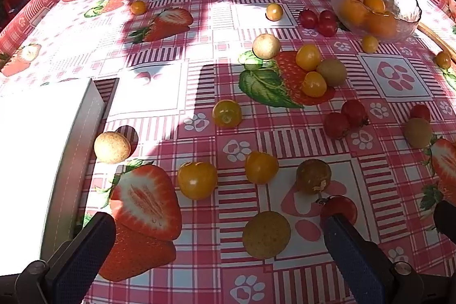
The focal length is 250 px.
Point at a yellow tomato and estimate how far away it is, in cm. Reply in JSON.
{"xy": [197, 180], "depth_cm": 14.3}
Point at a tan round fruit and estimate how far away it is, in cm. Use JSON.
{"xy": [266, 234], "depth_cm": 12.0}
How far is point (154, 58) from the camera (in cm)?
24.5
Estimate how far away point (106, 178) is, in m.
0.171
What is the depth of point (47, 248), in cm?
11.3
